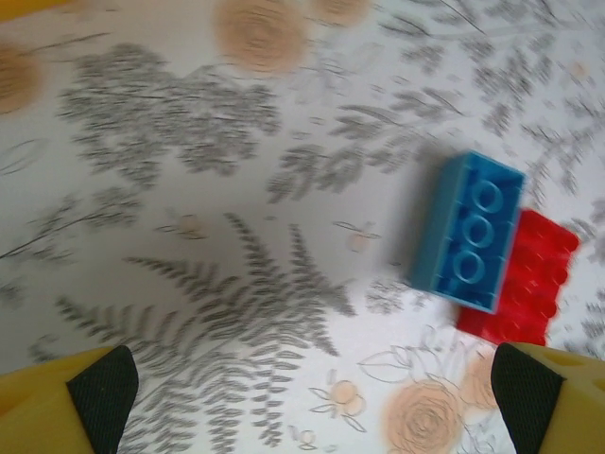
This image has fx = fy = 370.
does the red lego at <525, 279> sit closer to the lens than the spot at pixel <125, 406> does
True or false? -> False.
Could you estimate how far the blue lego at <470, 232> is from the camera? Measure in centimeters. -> That's 16.1 centimeters.
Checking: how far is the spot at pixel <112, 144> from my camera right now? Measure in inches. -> Roughly 5.8 inches from the viewpoint.
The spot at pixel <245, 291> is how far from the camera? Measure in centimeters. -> 15.6 centimeters, roughly.
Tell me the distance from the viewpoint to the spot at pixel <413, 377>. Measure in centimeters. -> Around 17.1 centimeters.
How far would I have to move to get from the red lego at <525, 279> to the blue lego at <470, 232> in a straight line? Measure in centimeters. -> About 3.4 centimeters, straight-line.
